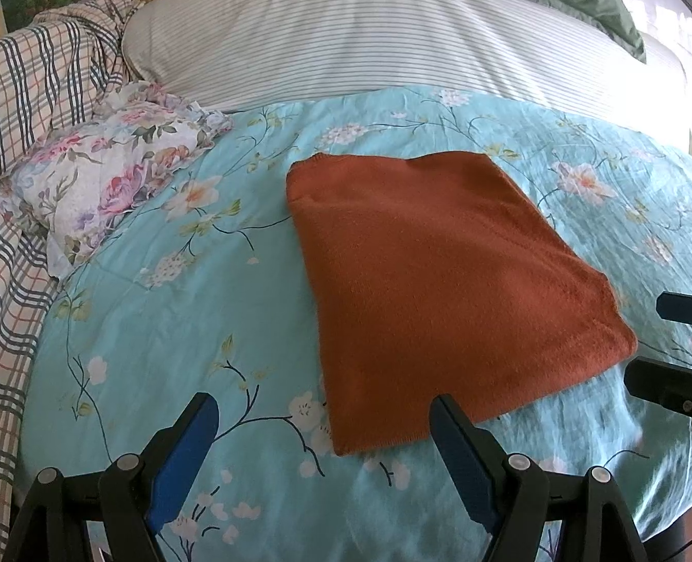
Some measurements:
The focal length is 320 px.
Find the depth of the rust-orange garment seen at [438, 285]. Answer in millimetres. A rough figure will do. Answer: 203
From the crumpled pink-floral cloth seen at [113, 171], how far is pixel [358, 125]? Answer in millimetres. A rough figure will do. Answer: 388
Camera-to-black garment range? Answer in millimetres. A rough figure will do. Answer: no black garment visible
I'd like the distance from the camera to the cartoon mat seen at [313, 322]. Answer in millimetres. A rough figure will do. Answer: can't see any cartoon mat
Where in the image can you see the turquoise floral sheet? Answer: [165, 356]
